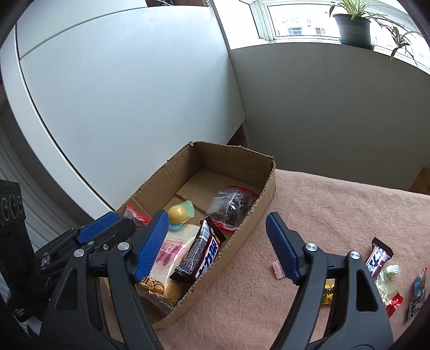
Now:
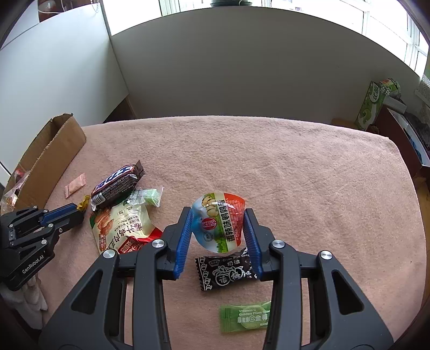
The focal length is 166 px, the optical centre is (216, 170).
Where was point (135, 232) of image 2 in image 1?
[389, 299]
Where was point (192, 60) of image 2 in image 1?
[324, 98]
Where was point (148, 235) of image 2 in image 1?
[392, 298]
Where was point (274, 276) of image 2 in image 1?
on the gripper
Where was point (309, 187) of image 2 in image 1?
out of view
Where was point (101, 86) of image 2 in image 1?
[223, 105]
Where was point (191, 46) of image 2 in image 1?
[325, 83]
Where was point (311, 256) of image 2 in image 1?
on the gripper
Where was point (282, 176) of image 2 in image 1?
out of view
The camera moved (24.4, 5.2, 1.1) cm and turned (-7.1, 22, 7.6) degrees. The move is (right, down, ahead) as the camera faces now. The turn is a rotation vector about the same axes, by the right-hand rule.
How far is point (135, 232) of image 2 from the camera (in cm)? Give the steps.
Match in image 1: (389, 299)
Lens distortion: too large to triangulate
Depth ≈ 12.6 cm
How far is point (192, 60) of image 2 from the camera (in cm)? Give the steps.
Match in image 1: (324, 98)
Lens distortion: too large to triangulate
Depth ≈ 51.5 cm
